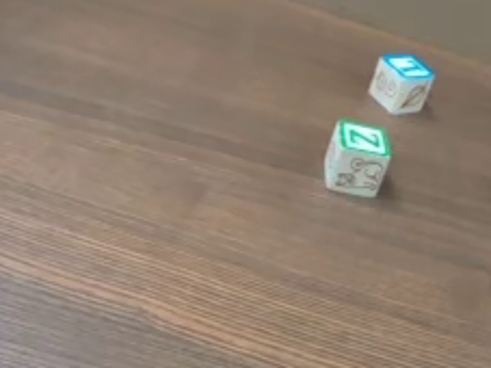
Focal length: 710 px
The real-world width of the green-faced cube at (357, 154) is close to 0.035 meters.
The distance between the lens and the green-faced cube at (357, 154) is 0.393 meters.
